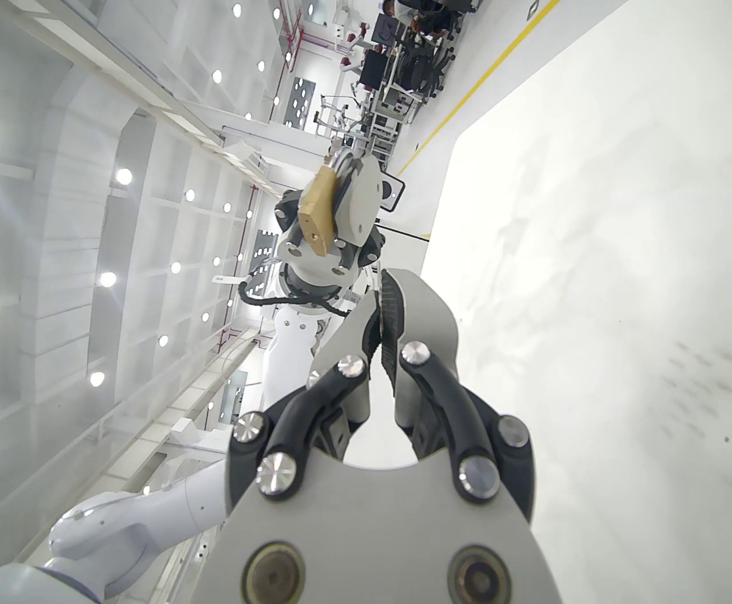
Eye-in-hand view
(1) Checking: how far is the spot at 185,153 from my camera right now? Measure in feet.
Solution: 14.6 feet
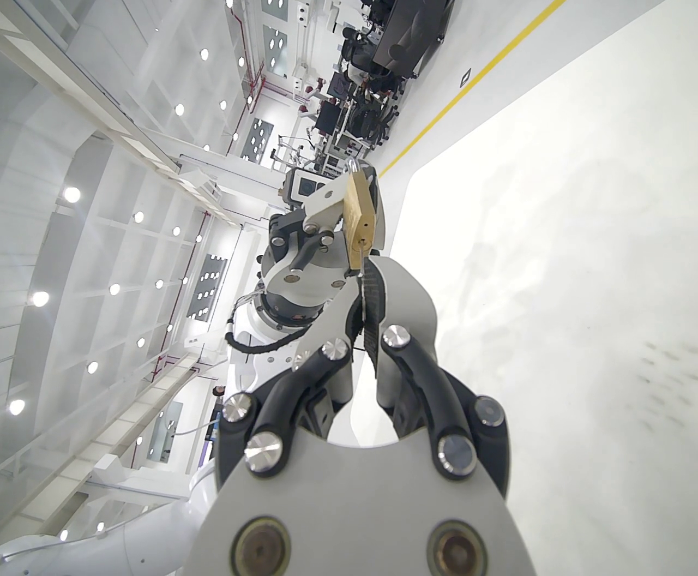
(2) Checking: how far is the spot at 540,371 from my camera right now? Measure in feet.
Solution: 0.7 feet
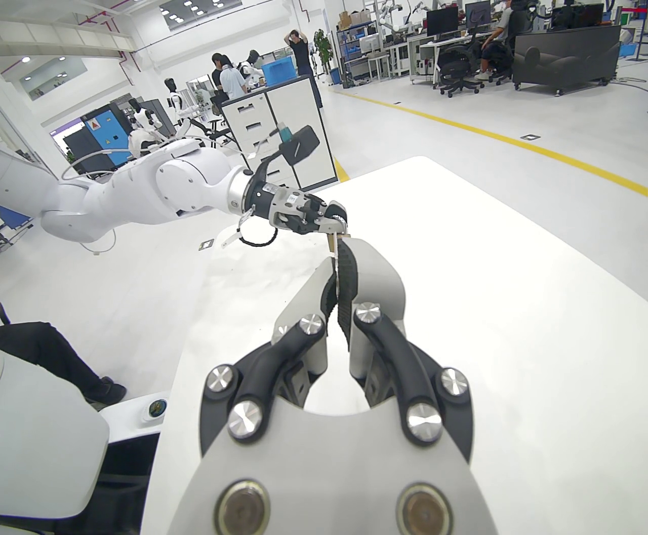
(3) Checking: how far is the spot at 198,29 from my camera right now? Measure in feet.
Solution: 15.5 feet
